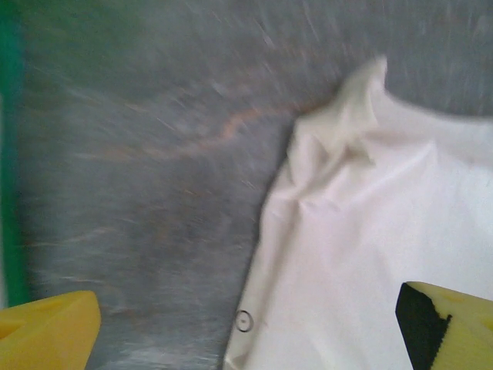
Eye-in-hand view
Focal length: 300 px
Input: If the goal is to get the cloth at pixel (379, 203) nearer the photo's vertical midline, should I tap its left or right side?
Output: Right.
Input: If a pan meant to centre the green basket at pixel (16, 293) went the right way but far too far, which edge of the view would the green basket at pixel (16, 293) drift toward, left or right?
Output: Right.
